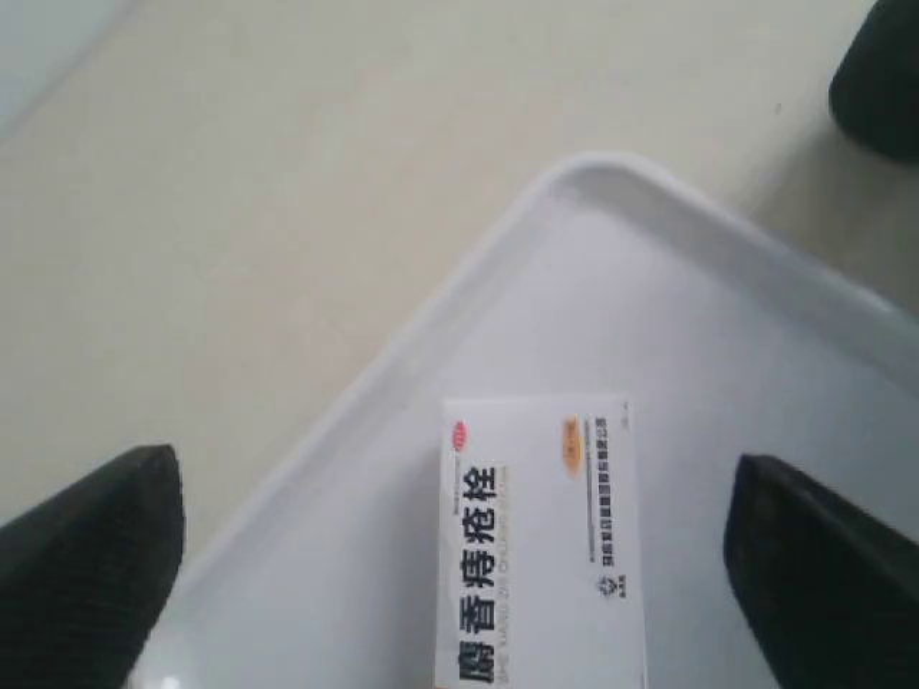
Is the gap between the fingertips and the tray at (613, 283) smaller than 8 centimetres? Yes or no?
no

